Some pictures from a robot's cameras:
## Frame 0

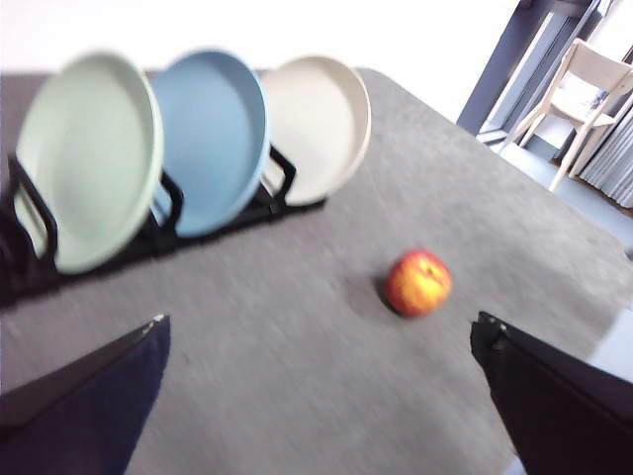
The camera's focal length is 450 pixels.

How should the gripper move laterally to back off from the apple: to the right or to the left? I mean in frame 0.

Left.

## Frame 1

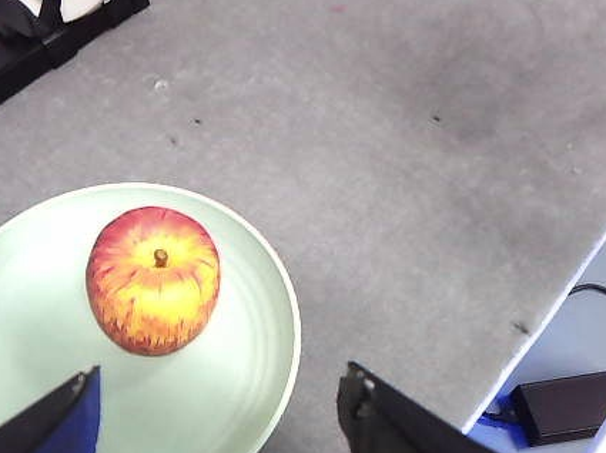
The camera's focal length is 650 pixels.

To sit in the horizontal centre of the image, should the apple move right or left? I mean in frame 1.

Right.

